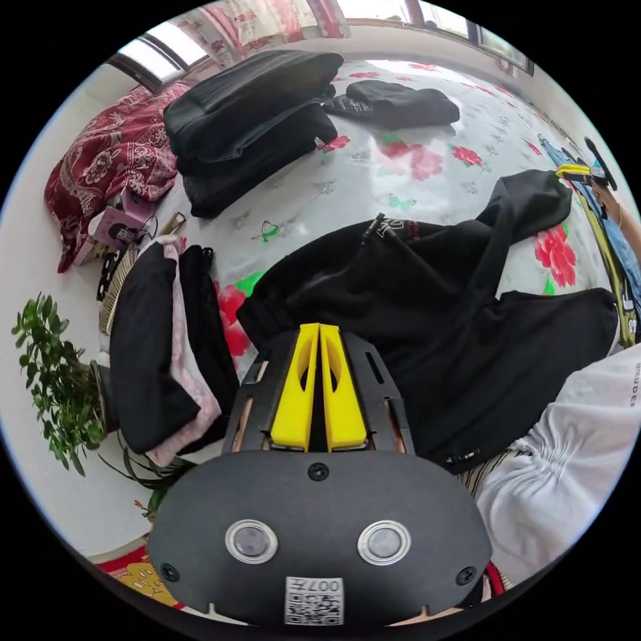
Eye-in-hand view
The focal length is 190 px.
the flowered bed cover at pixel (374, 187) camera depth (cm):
26.5
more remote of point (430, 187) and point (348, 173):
point (348, 173)
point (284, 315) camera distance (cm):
25.5
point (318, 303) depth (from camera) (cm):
24.3
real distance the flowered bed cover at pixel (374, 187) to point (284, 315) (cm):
26.4
